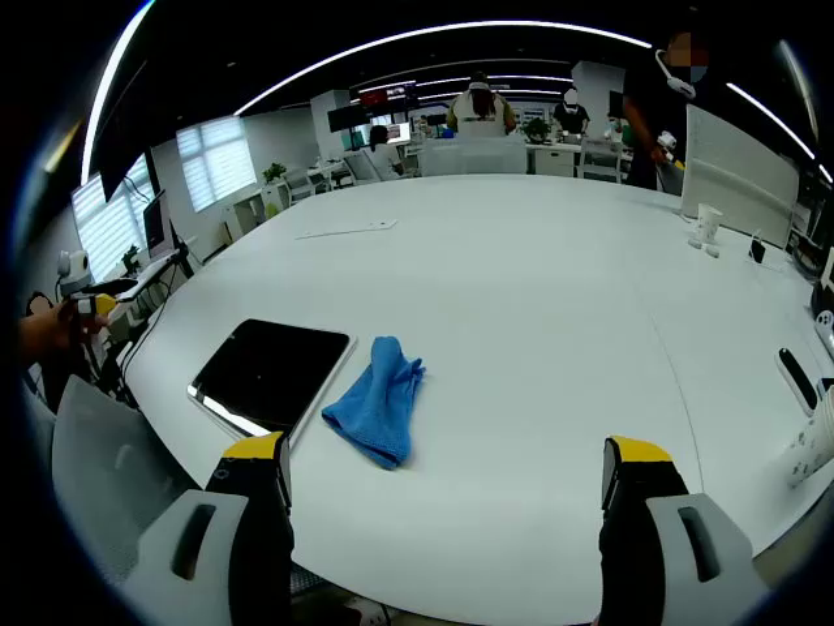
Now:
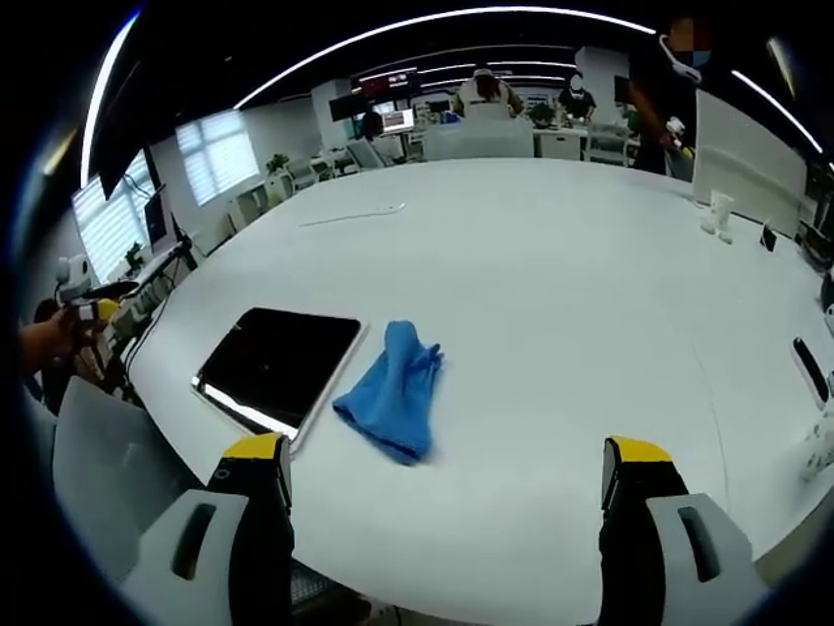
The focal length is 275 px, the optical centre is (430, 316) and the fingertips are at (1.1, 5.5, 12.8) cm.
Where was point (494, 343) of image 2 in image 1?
[475, 357]
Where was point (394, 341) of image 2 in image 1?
[379, 355]
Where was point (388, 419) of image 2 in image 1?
[372, 427]
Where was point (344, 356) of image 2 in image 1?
[334, 368]
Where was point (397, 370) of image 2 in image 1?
[381, 382]
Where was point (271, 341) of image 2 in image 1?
[265, 351]
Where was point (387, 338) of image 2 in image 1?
[373, 352]
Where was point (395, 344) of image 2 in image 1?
[380, 359]
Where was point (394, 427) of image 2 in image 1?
[377, 434]
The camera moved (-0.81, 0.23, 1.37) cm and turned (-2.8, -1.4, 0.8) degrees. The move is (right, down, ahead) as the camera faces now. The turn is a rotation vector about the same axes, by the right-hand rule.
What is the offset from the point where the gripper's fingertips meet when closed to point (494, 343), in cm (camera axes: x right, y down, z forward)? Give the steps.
Match in image 1: (475, 357)
Lens distortion: too large to triangulate
Depth: about 24.2 cm
Right of the camera = (x - centre x) * depth / focal length = (494 - 430) * 24.2 / 275 = 5.6 cm
Down from the camera = (y - centre y) * depth / focal length = (343 - 316) * 24.2 / 275 = 2.4 cm
Offset = (right, down, depth) - fingertips = (5.6, 2.4, 24.2) - (1.1, 5.5, 12.8) = (4.5, -3.1, 11.4) cm
Between the fingers? no
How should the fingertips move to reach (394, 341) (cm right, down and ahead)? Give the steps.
Match in image 1: (379, 355)
Lens distortion: small
With the camera's turn undone = (379, 355) rotated by (2.8, 1.4, -0.8) degrees = (387, 342)
Disparity in x = 387 - 394 = -7 px, too small to triangulate
Depth: about 23.3 cm
Right of the camera = (x - centre x) * depth / focal length = (394 - 430) * 23.3 / 275 = -3.1 cm
Down from the camera = (y - centre y) * depth / focal length = (341 - 316) * 23.3 / 275 = 2.1 cm
Offset = (right, down, depth) - fingertips = (-3.1, 2.1, 23.3) - (1.1, 5.5, 12.8) = (-4.2, -3.4, 10.5) cm
Between the fingers? no
